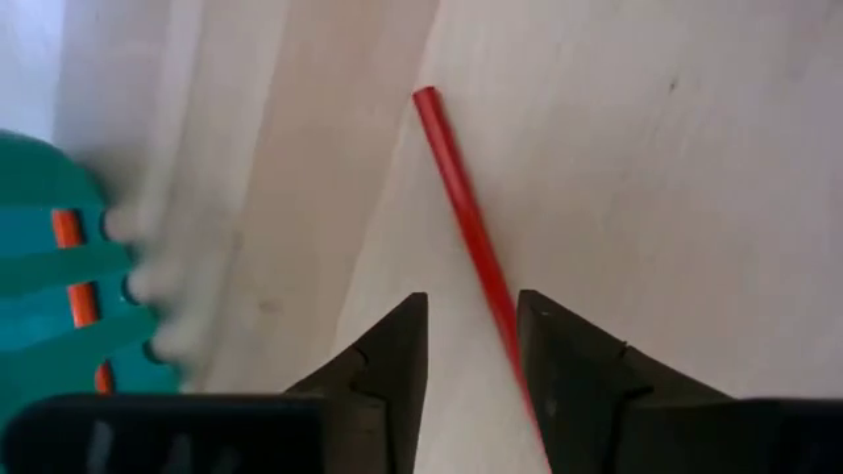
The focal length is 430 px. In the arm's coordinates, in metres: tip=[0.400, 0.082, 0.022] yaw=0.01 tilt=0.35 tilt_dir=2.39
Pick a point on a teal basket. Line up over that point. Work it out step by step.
Teal basket: pixel (54, 354)
Spot straight below the gripper: (479, 292)
Offset right in the picture: about -0.121 m
Offset up in the picture: about -0.017 m
Picture right, in the arm's axes = (cos(yaw), sin(yaw)) = (cos(0.01), sin(0.01)) = (1.000, 0.010)
Picture up, in the arm's axes = (-sin(yaw), cos(yaw)) = (-0.010, 1.000)
Move = offset right * picture right + offset up * picture up = -0.121 * (1.000, 0.010) + (-0.017) * (-0.010, 1.000) = (-0.121, -0.018) m
Goal = tip + move = (0.400, 0.082) + (-0.121, -0.018) = (0.279, 0.064) m
Distance to move = sqrt((-0.121)^2 + (-0.018)^2) = 0.122 m
Lined up before moving (within 0.02 m)? 0.122 >= 0.02, so no
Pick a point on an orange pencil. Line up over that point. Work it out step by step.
Orange pencil: pixel (66, 221)
Spot straight below the gripper: (479, 292)
Offset right in the picture: about -0.160 m
Offset up in the picture: about 0.021 m
Picture right, in the arm's axes = (cos(yaw), sin(yaw)) = (cos(0.01), sin(0.01)) = (1.000, 0.010)
Picture up, in the arm's axes = (-sin(yaw), cos(yaw)) = (-0.010, 1.000)
Move = offset right * picture right + offset up * picture up = -0.160 * (1.000, 0.010) + 0.021 * (-0.010, 1.000) = (-0.160, 0.019) m
Goal = tip + move = (0.400, 0.082) + (-0.160, 0.019) = (0.240, 0.101) m
Distance to move = sqrt((-0.160)^2 + 0.019^2) = 0.161 m
Lined up before moving (within 0.02 m)? 0.161 >= 0.02, so no
